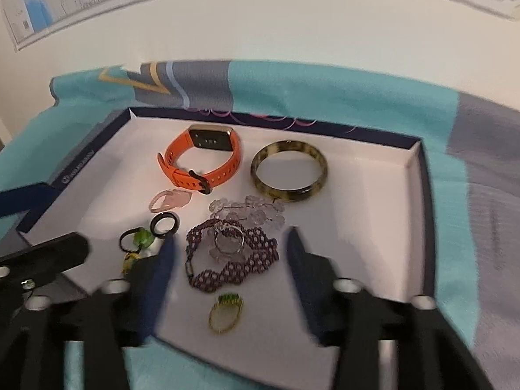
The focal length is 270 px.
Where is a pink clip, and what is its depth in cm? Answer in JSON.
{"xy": [171, 202], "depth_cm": 20.8}
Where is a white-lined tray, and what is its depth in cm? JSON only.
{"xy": [369, 217], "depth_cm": 16.9}
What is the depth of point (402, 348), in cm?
5.4
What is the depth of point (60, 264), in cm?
10.5
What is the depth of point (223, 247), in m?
0.167
